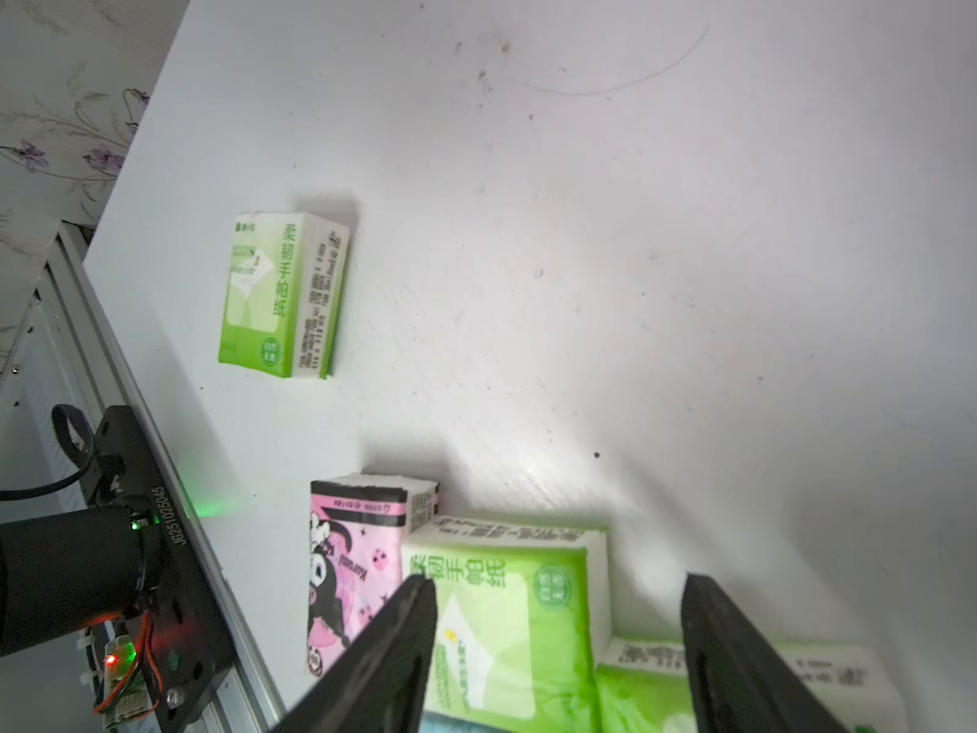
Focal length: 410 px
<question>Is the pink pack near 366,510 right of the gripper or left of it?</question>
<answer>I'd say left.</answer>
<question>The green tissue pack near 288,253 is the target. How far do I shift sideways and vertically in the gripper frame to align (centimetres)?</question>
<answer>Shift 11.7cm left and 4.8cm up.</answer>
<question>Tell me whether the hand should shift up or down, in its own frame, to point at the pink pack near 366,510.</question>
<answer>It's down.</answer>
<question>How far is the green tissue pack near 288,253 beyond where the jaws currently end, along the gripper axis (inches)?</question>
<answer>Roughly 4.8in.</answer>
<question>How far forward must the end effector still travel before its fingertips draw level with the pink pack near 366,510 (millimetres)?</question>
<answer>52mm more.</answer>
